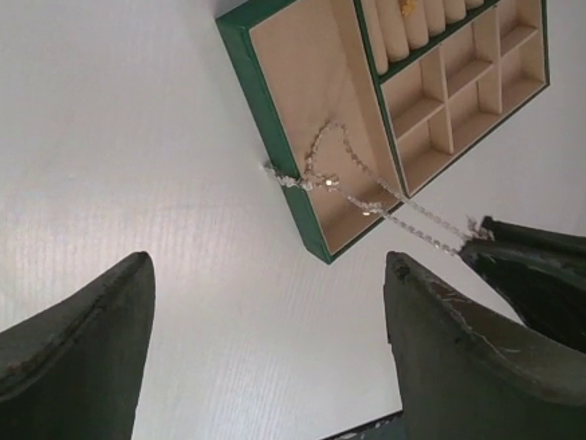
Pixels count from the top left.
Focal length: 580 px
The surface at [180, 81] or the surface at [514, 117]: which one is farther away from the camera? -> The surface at [514, 117]
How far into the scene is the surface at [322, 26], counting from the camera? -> About 30.1 cm
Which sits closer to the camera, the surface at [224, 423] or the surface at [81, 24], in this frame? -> The surface at [81, 24]
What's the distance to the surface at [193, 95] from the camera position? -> About 27.6 cm
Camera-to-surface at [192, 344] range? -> About 34.1 cm
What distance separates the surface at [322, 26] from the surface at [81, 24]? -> About 12.6 cm
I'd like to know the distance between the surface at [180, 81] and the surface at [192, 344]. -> About 15.6 cm
